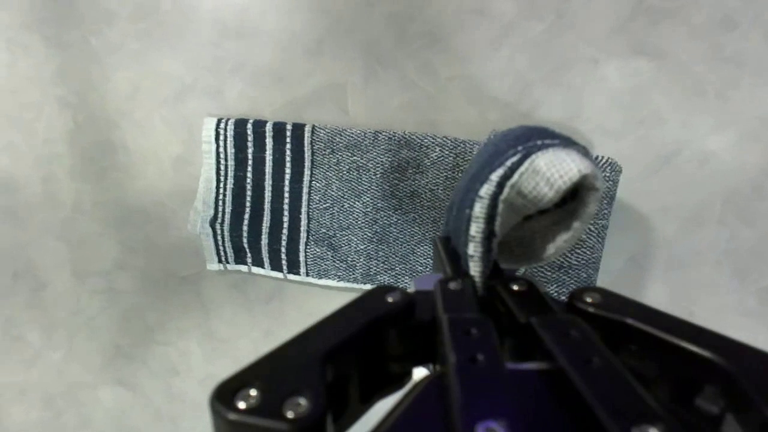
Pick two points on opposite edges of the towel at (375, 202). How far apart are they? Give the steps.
Real size ~ 39.4 cm
Edges: (197, 193), (609, 216)
Size in the image = sqrt((609 - 197)**2 + (216 - 193)**2) = 413 px
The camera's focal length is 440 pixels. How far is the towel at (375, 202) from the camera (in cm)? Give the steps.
Distance from the camera = focal length * real size / size in the image = 440 * 39.4 / 413 = 42.0 cm
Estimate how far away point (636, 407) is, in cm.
7.4
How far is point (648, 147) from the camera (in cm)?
38.0
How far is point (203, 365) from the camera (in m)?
0.483
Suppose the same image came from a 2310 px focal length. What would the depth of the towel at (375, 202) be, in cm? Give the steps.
Distance from the camera = focal length * real size / size in the image = 2310 * 39.4 / 413 = 220.4 cm
